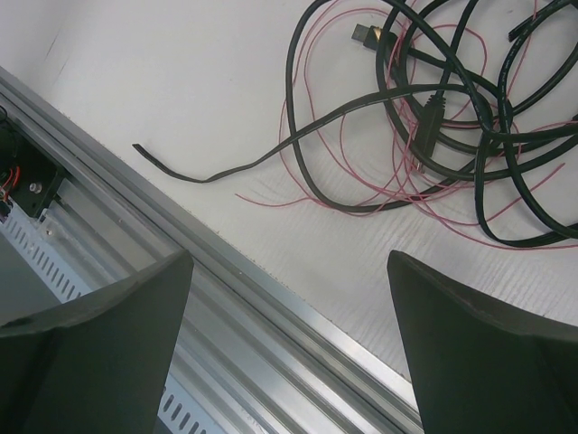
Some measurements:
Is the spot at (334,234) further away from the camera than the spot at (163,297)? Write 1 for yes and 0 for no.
1
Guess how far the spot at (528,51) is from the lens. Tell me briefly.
Roughly 24.1 cm from the viewpoint.
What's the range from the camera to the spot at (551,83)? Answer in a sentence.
It's 22.5 cm away.
